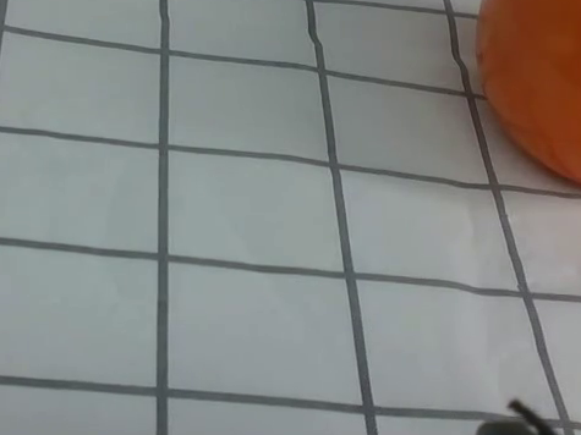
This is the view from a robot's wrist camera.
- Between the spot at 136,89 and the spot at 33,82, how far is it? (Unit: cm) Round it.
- 3cm
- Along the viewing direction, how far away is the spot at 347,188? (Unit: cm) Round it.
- 30cm
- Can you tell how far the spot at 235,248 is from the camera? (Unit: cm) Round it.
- 27cm
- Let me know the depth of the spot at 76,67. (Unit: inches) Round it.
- 12in
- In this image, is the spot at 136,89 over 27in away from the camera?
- No
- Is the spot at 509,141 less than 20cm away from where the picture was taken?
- No
